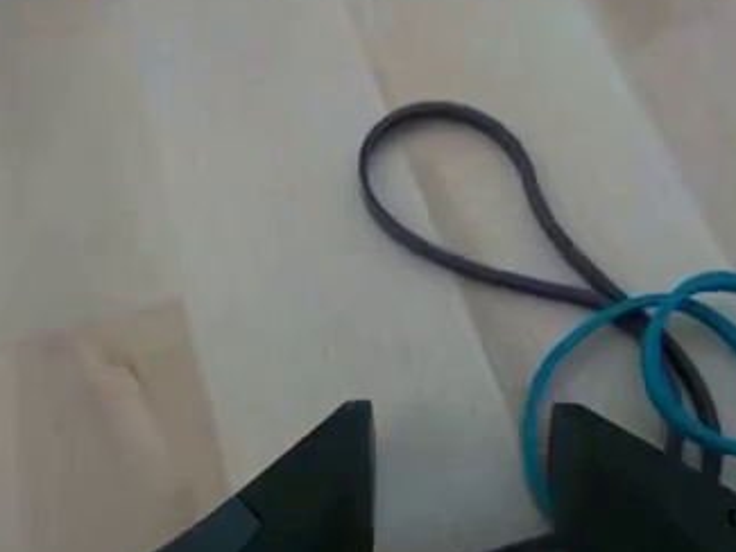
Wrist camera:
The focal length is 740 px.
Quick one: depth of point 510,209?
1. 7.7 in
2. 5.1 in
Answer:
2
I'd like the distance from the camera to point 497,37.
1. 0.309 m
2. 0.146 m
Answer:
2
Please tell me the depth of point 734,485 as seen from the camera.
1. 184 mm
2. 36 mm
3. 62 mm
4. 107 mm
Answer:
4
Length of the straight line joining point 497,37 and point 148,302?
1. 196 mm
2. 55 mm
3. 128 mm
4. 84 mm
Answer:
4
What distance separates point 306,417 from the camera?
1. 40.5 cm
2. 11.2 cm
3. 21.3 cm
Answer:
2
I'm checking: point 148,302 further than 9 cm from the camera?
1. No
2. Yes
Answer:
2
